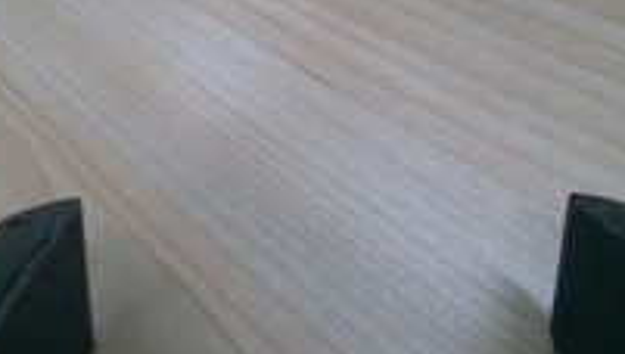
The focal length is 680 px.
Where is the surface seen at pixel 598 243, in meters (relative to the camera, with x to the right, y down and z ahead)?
(0.034, 0.008, 0.084)

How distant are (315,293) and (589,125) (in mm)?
62

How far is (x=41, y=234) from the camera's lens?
76mm

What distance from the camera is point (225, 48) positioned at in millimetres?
134

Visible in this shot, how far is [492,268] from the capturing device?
0.372 feet

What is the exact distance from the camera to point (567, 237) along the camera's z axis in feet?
0.29

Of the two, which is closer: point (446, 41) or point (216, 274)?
point (216, 274)

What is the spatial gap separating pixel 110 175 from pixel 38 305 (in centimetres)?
4.9

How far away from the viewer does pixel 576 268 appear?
0.288 feet

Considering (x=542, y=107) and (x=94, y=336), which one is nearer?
(x=94, y=336)

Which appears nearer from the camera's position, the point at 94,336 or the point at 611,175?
the point at 94,336

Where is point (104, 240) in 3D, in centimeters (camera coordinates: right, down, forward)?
(-3.5, 1.1, 11.2)

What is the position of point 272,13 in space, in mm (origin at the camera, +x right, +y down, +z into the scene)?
(-9, -33, 139)

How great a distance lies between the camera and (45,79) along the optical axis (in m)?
0.13

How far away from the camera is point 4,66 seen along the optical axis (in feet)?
0.42

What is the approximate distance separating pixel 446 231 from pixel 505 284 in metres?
0.01

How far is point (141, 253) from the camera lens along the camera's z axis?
0.363 feet

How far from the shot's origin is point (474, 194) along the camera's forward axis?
12.0cm

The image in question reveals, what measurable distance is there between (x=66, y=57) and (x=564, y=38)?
3.90 inches

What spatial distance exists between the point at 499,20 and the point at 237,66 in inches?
2.14

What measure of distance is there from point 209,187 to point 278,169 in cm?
1.3
